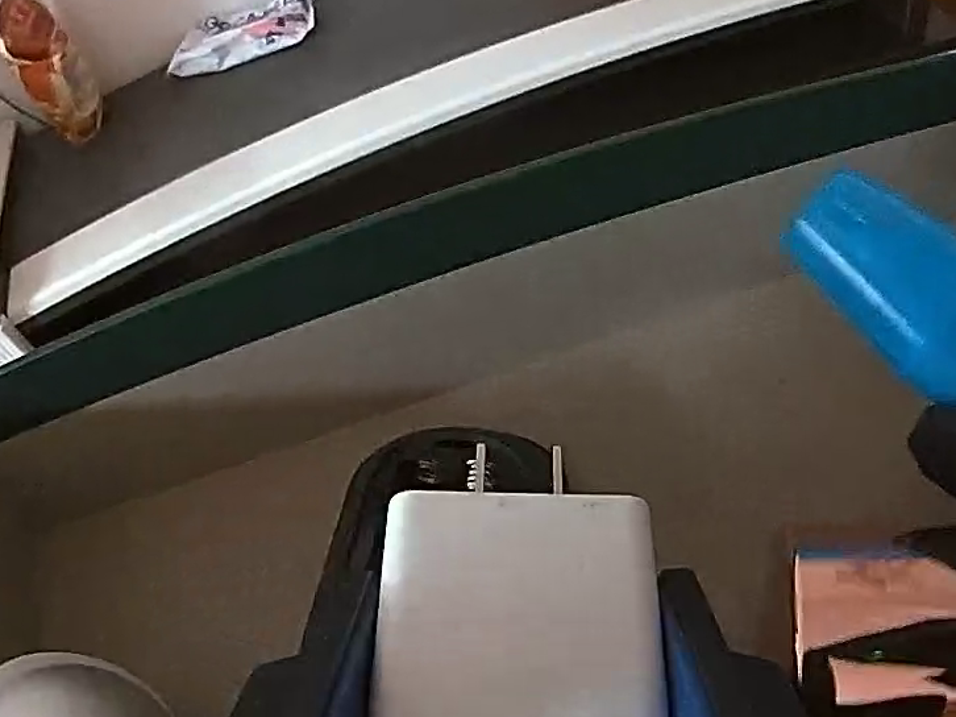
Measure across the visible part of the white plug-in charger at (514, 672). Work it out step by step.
Actual size ~ 3.6 cm
Edge pixels: (373, 672), (663, 672)
Apparent size = 663 - 373 = 290 px
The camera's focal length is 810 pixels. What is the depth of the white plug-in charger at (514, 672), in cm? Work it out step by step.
Depth = focal length * actual size / apparent size = 810 * 3.6 / 290 = 10.1 cm
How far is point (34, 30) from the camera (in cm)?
77.1
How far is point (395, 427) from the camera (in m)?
0.180
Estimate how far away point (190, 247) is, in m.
0.756
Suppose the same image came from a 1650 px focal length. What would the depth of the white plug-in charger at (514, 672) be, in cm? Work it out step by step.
Depth = focal length * actual size / apparent size = 1650 * 3.6 / 290 = 20.5 cm
